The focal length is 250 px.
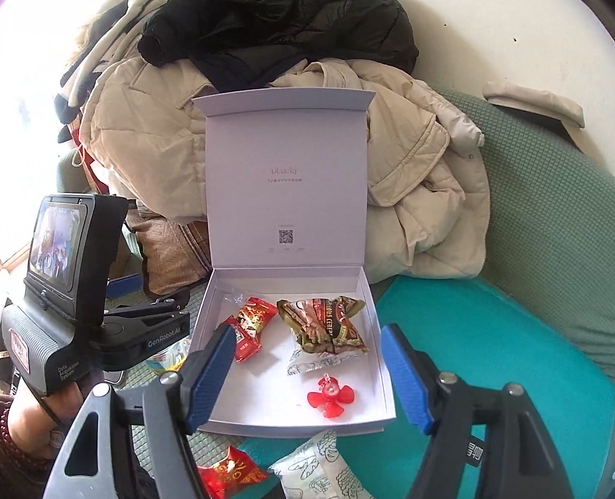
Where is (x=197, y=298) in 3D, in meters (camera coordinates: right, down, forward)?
(-0.183, 0.080, 0.385)

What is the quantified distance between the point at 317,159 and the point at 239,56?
10.29 inches

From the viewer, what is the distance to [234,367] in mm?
292

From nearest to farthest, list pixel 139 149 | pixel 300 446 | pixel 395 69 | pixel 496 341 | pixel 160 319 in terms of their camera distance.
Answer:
pixel 160 319
pixel 300 446
pixel 139 149
pixel 496 341
pixel 395 69

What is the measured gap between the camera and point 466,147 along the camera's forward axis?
34.9cm

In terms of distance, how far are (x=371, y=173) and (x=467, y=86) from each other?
1.268ft

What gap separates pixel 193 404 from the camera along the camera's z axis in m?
0.061

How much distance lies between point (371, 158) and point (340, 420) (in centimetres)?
36.6

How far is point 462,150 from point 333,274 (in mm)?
321

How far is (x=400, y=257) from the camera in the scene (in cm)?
36.9

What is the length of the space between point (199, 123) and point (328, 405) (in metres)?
0.442

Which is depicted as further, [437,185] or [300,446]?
[437,185]

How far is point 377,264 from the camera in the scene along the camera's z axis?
1.231 ft

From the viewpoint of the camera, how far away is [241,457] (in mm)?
184

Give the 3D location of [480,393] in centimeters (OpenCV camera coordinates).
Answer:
(6.1, 5.0, 6.3)

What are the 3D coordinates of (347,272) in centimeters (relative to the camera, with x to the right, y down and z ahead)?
(6.0, 3.4, 37.0)

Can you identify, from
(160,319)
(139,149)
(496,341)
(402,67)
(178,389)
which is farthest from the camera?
(402,67)

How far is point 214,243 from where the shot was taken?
1.145 ft

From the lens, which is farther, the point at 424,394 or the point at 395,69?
the point at 395,69

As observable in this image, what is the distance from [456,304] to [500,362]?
132 millimetres

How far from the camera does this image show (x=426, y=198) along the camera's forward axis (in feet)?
1.210

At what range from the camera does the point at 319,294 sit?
0.394 meters

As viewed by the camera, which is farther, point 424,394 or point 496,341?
point 496,341
